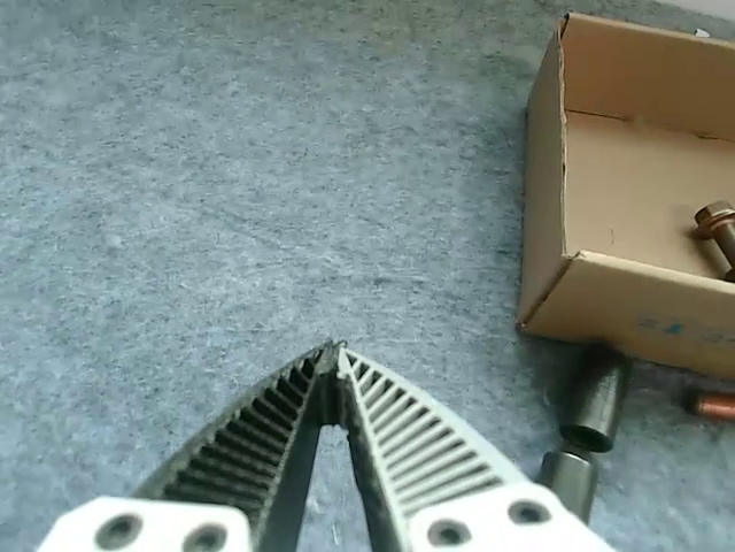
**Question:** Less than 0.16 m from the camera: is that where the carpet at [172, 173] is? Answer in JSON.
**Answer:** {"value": false}

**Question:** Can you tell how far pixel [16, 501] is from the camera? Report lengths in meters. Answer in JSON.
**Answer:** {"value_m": 0.167}

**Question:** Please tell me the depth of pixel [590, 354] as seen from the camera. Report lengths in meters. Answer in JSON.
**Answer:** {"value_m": 0.194}

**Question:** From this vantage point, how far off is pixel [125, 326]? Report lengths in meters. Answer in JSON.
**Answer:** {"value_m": 0.202}

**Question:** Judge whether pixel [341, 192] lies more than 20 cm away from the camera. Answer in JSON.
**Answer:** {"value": true}

